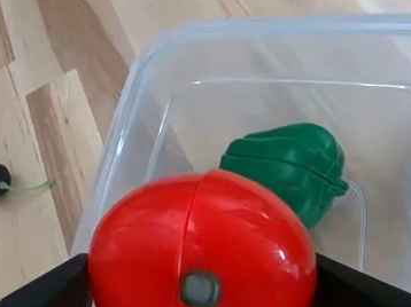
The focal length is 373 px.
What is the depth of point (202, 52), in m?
0.241
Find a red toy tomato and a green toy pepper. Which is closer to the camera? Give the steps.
Red toy tomato: at (200, 289), depth: about 8.0 cm
Green toy pepper: at (285, 167), depth: about 15.7 cm
Depths: 8.0 < 15.7
Closer to the camera: red toy tomato
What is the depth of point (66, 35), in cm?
28.4
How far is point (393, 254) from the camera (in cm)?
17.3
